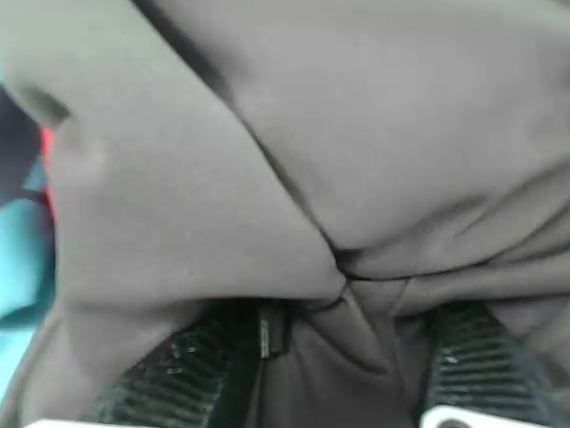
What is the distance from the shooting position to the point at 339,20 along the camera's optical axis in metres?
0.122

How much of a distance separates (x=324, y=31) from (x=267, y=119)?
27mm

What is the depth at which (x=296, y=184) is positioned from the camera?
0.423ft

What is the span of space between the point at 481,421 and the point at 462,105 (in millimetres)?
74

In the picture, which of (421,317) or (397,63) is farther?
(421,317)

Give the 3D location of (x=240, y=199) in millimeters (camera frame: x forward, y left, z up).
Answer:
(123, 12, 4)

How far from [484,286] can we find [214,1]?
4.23 inches

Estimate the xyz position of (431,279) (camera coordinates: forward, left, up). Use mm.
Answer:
(136, -42, -19)

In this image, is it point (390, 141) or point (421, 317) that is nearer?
point (390, 141)

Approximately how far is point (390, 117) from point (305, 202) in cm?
3.2

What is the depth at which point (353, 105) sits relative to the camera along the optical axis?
12.3cm

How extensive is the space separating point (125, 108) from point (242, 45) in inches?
1.36

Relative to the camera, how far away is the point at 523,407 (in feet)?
0.334

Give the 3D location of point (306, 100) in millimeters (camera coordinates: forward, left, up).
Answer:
(124, -6, 30)

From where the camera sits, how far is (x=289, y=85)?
12.4 centimetres

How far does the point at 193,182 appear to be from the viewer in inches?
4.80

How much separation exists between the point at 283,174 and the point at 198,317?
0.049m

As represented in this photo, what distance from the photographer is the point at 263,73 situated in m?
0.125

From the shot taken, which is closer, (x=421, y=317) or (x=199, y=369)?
(x=199, y=369)

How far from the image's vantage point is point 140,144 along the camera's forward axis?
4.73 inches

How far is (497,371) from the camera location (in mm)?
113
